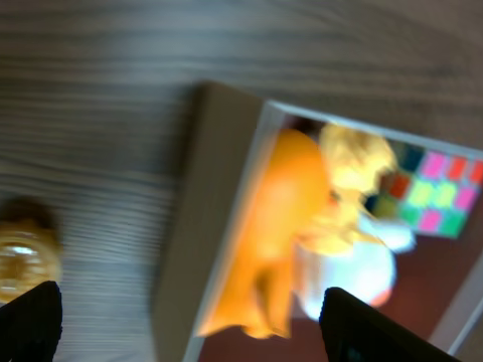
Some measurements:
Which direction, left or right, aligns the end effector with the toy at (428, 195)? right
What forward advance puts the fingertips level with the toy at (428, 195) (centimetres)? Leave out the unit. 11.3
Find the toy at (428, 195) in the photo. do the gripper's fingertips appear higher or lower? lower
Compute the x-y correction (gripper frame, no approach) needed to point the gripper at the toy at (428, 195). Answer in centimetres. right: 15.2, then down: 2.8
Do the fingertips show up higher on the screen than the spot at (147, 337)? yes
